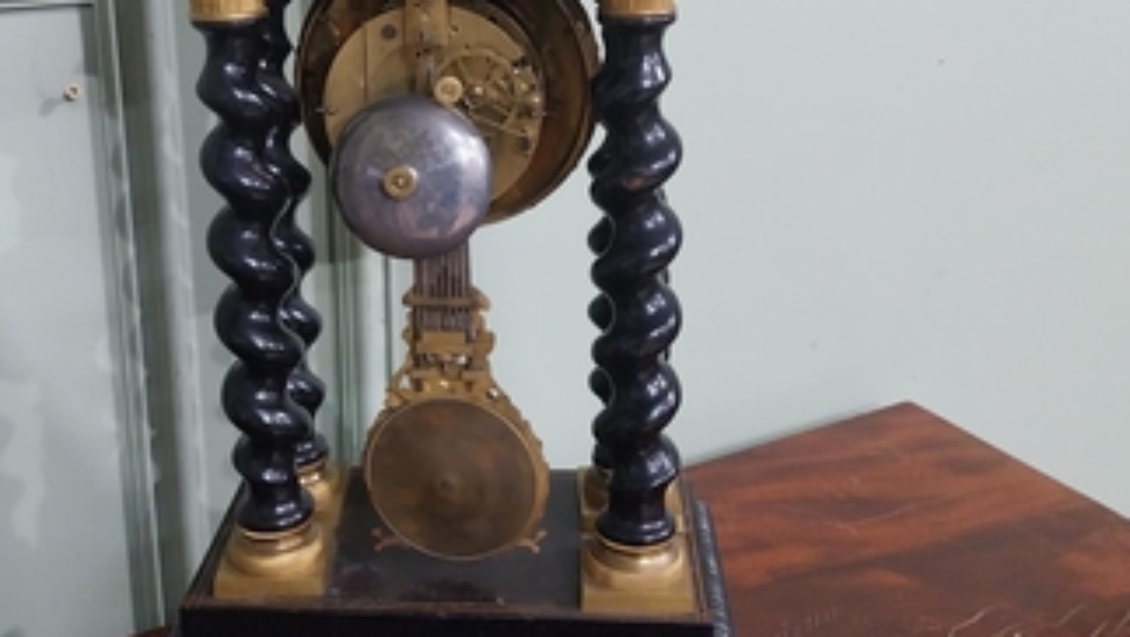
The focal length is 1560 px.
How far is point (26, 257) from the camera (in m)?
0.794
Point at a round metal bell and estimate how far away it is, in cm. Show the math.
Position in the image: (411, 176)
Edge pixels: (351, 120), (470, 232)
Span in pixels = sqrt((470 - 351)^2 + (232 - 120)^2) = 163 px
Actual span: about 6.4 cm
Distance = focal length * actual span / span in pixels = 1560 * 6.4 / 163 = 61.3 cm
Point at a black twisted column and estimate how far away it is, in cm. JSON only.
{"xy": [638, 278], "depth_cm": 65.1}
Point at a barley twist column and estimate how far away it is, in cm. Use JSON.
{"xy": [257, 274], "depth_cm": 65.5}
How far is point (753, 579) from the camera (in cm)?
83.7
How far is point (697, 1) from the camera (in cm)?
91.6
